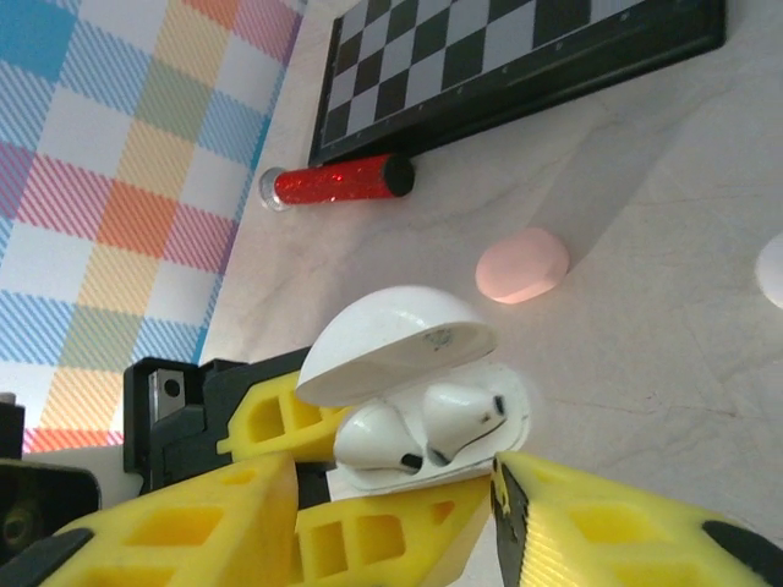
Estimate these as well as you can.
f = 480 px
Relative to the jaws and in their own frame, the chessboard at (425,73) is 29 mm right, 62 mm up and 366 mm forward.
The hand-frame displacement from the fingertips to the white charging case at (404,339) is 2 mm right, 24 mm up and 11 mm forward.
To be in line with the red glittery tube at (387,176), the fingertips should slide 2 mm left.
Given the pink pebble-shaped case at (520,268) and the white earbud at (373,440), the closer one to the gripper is the white earbud.
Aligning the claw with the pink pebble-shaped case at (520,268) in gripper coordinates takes 82 mm right and 46 mm down.
